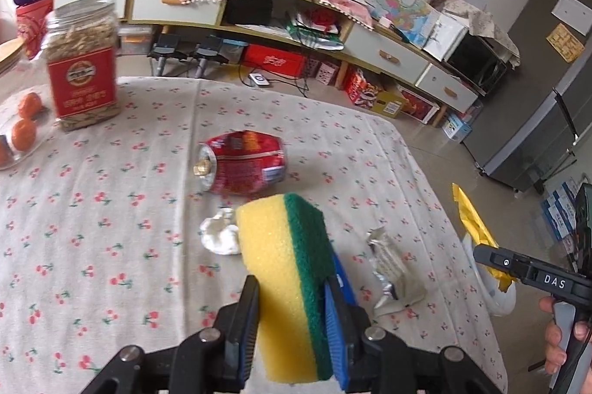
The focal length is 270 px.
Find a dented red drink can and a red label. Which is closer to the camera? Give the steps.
Dented red drink can: pixel (242, 163), depth ~ 25.2 cm
Red label: pixel (81, 81), depth ~ 19.2 cm
Depths: 19.2 < 25.2
Closer: red label
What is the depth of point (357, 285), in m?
0.260
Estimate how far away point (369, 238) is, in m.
0.285
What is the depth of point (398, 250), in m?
0.305
